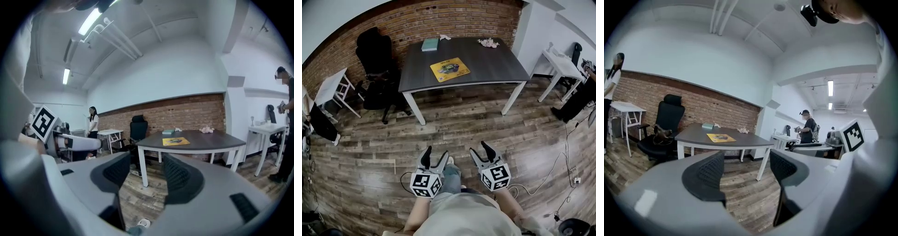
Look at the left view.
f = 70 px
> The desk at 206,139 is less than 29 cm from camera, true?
no
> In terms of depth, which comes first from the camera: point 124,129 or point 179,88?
point 179,88
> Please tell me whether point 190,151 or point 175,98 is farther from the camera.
point 175,98
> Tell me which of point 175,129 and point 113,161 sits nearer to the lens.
point 113,161
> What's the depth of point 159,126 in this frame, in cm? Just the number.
149
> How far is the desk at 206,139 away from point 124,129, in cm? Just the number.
190
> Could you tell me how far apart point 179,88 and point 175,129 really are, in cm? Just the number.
78
